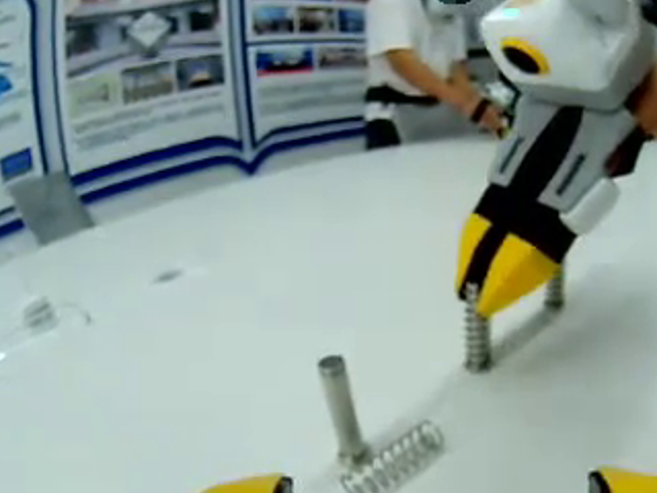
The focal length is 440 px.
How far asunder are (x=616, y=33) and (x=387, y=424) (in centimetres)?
23.2

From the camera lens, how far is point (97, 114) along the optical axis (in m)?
1.853

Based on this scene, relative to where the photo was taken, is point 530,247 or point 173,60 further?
point 173,60

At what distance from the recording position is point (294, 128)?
2507 millimetres

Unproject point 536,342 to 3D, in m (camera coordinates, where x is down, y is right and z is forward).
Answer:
(0.063, 0.136, 0.258)

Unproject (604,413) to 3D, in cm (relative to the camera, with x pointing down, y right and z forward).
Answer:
(8.8, 14.1, 18.1)

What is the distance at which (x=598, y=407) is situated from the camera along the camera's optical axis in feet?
0.613

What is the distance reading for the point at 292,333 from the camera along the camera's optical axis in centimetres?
32.8

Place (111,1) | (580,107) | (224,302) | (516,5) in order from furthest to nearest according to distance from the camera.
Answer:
(111,1), (224,302), (580,107), (516,5)

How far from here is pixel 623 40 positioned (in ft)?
0.506

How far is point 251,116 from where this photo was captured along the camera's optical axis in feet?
7.675

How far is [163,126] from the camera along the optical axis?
2.073 metres

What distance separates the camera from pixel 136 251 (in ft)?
2.125

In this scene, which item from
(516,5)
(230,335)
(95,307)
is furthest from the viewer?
(95,307)

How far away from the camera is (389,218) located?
1.923 ft

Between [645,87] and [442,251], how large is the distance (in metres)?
0.288

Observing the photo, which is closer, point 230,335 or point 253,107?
point 230,335

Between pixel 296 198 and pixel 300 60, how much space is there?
1.896 metres

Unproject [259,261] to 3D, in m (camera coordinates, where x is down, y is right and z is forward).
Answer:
(0.017, -0.080, 0.499)

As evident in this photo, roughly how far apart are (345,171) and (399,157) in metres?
0.214

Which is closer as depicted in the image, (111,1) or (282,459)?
(282,459)

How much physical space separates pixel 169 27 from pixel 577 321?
2.294m

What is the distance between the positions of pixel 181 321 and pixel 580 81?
36.0cm
